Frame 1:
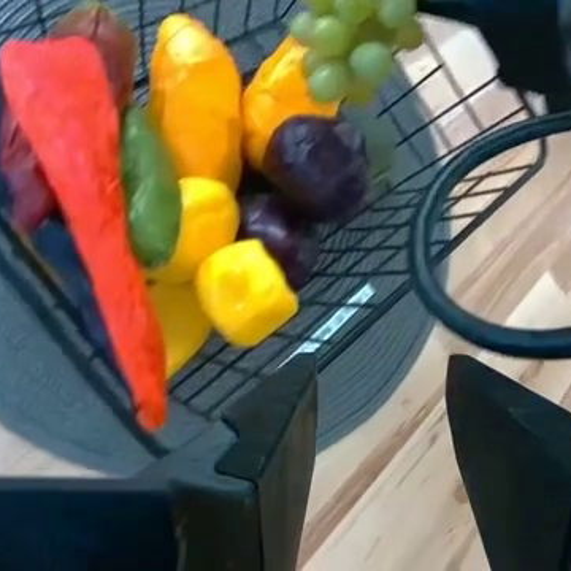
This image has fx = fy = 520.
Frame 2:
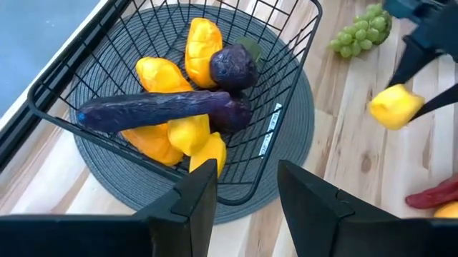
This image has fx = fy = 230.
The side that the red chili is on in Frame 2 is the right.
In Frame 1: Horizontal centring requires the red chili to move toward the right.
